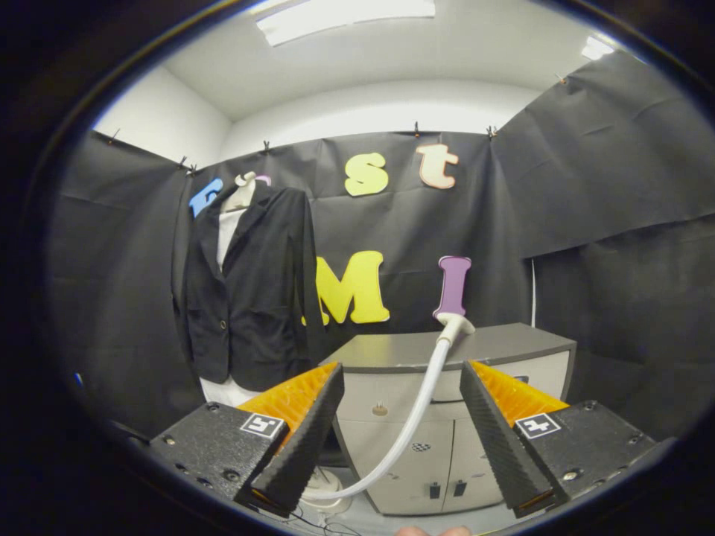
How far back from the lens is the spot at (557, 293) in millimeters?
621
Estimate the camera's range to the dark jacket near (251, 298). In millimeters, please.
488
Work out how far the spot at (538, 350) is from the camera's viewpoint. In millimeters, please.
342
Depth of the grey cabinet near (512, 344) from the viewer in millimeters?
421
